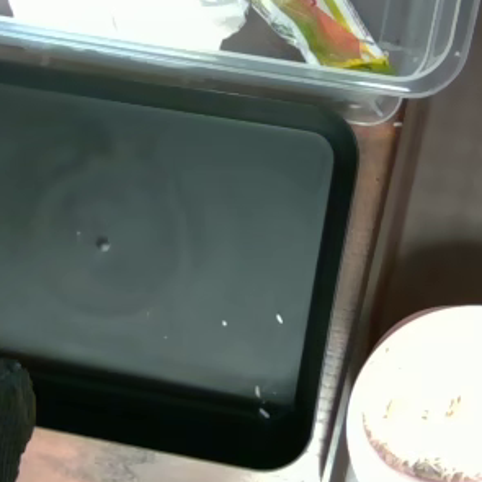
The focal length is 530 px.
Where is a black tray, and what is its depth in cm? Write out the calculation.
Pixel: (66, 203)
Opposite edges: (57, 428), (108, 78)
Size in pixels = √((108 − 57)² + (428 − 78)²) = 354 px
Actual size ≈ 19.5 cm
Distance from the camera = focal length × actual size ÷ size in pixels = 530 × 19.5 ÷ 354 = 29.2 cm
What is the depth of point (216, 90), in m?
0.282
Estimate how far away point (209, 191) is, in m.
0.304
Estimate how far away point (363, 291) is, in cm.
30.0
